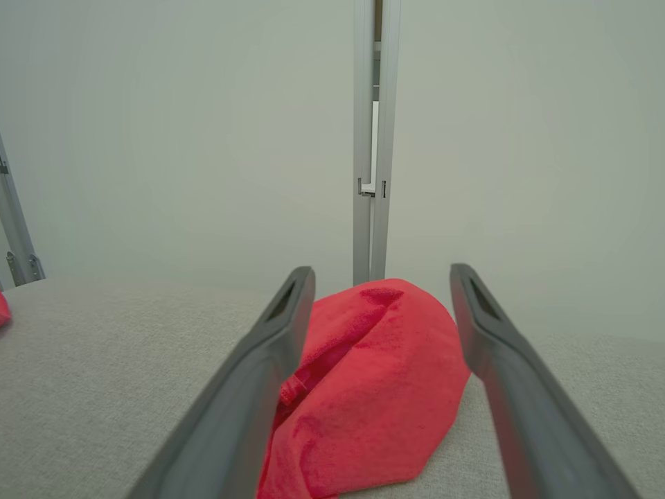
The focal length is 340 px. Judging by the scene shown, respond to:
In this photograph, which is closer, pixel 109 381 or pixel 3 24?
pixel 109 381

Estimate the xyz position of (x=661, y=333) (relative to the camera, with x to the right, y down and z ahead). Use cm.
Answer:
(68.7, 17.6, 63.4)

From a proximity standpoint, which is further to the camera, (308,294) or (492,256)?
(492,256)

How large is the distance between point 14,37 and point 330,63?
32.42 inches

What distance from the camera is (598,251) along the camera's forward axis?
0.625m

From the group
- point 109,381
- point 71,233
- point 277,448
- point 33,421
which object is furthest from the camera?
point 71,233

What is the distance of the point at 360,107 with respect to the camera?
686mm

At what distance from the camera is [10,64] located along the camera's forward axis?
90.9cm

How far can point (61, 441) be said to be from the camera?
0.286 metres

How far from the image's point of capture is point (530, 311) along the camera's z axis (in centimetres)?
70.5

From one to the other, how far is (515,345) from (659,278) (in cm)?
80.7

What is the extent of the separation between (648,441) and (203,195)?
0.889m

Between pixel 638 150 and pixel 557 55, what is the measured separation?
8.87 inches

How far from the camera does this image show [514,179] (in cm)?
63.3

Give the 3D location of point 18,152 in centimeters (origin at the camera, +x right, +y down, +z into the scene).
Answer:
(-86.2, -26.8, 99.6)

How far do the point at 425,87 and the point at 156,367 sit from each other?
615 mm

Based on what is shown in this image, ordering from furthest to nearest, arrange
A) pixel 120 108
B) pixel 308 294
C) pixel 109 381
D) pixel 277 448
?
pixel 120 108
pixel 109 381
pixel 277 448
pixel 308 294

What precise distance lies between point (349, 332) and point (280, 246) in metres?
0.576

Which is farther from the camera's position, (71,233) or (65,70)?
(71,233)

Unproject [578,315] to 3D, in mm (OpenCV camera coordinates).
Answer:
(525, 142, 676)

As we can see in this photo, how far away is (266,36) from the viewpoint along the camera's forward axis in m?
0.697

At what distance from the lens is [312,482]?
8.85 inches

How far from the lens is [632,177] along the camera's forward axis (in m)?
0.566
